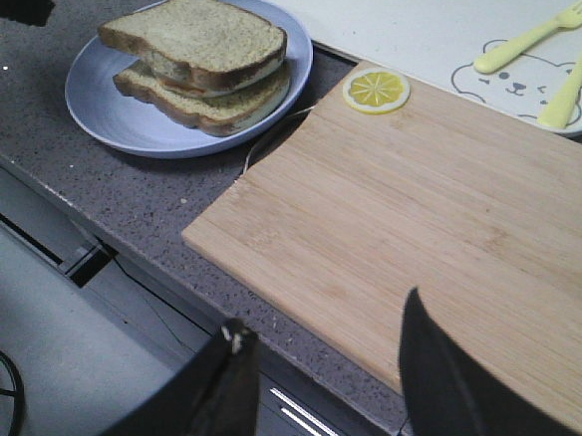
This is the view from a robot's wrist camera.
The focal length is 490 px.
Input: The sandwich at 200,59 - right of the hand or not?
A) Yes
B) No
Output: B) No
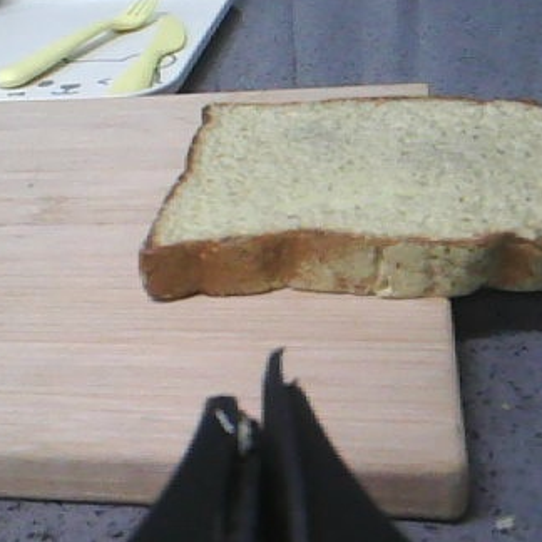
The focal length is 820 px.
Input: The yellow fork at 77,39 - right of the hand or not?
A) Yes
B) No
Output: B) No
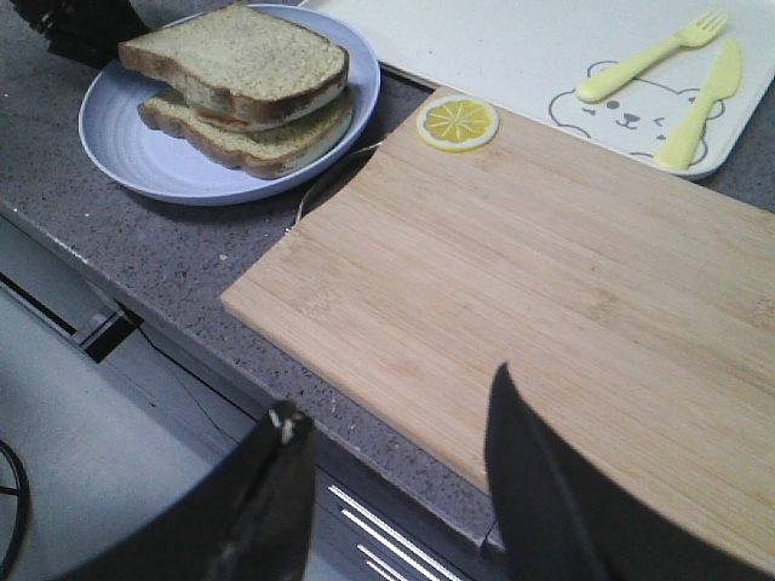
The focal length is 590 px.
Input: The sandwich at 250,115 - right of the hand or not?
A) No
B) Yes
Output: A) No
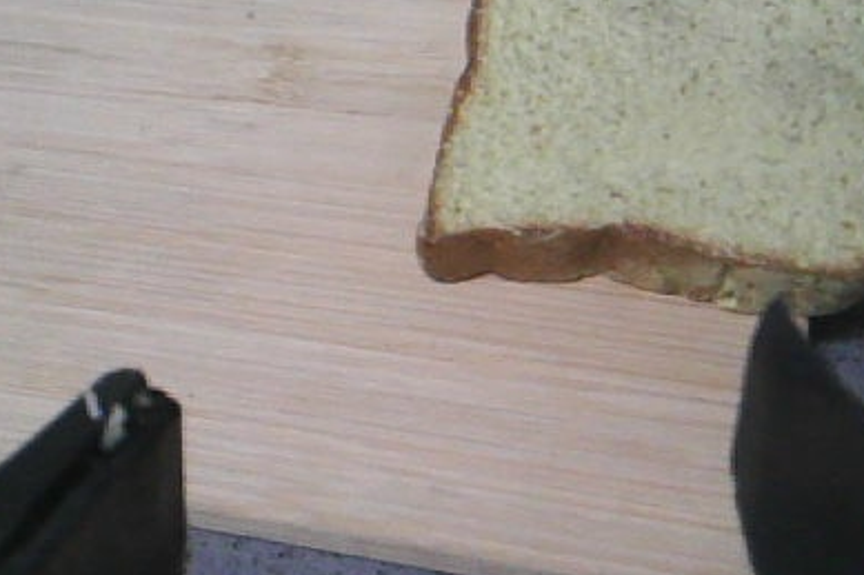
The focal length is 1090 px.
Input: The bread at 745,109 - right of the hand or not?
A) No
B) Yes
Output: B) Yes
